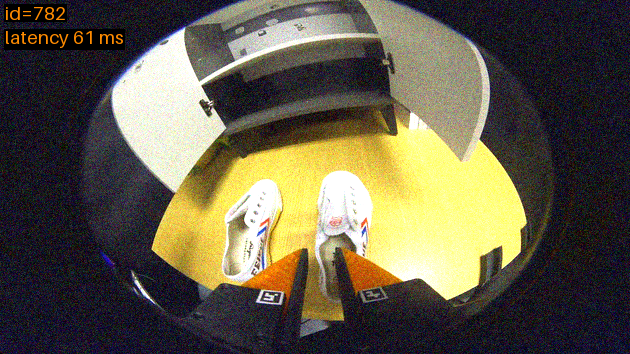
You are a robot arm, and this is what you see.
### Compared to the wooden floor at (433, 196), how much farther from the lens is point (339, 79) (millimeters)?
208 mm

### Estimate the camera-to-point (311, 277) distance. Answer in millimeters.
210 mm

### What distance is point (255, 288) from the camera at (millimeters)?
72 mm

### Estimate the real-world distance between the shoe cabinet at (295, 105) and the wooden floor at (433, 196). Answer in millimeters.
395 mm

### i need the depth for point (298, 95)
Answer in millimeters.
429 mm

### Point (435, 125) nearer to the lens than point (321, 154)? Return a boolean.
true

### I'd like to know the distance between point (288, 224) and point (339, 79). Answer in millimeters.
544 mm

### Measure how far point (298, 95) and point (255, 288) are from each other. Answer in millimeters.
523 mm

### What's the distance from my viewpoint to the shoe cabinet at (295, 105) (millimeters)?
361 mm

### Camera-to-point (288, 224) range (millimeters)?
291 mm

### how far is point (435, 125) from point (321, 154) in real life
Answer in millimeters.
285 mm

